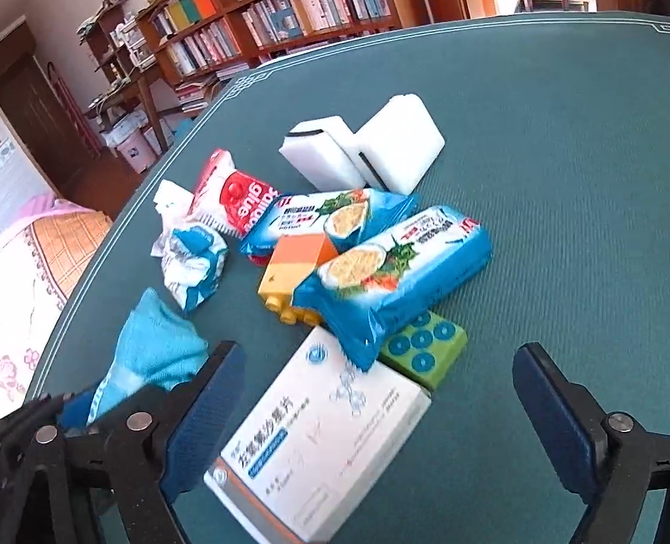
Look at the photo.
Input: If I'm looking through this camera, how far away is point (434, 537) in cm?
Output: 11.6 cm.
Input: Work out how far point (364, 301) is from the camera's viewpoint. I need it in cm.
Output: 15.0 cm.
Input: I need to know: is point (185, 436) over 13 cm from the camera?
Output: No.
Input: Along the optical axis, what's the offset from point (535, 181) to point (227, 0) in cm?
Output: 107.1 cm.
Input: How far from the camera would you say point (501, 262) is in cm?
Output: 17.6 cm.
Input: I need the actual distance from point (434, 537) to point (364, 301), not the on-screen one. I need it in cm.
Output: 10.5 cm.
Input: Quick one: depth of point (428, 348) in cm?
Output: 15.5 cm.
